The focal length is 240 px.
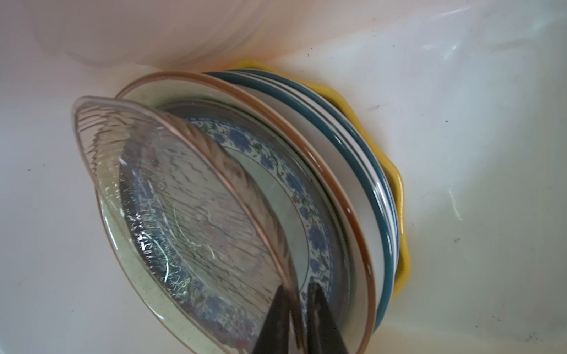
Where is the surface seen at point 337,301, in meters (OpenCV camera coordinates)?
(0.026, 0.054, 0.114)

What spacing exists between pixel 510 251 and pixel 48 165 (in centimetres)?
27.4

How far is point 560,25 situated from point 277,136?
12.4 cm

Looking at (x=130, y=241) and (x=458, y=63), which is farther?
(x=130, y=241)

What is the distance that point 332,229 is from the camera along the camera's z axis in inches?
3.84

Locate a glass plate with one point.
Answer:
[181,197]

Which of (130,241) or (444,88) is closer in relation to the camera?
(444,88)

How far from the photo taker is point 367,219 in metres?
0.099

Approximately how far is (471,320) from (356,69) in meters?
0.166

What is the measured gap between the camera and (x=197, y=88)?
10.1cm

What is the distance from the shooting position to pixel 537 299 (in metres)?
0.130

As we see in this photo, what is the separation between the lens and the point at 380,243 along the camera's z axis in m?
0.105

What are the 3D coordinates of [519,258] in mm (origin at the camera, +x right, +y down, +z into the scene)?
(130, 42, 126)

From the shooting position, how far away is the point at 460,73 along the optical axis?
10.8 centimetres

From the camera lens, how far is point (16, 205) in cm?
14.9

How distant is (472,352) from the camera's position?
159 mm

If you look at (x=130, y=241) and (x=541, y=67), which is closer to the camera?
(x=541, y=67)

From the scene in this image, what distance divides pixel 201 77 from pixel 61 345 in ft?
0.625
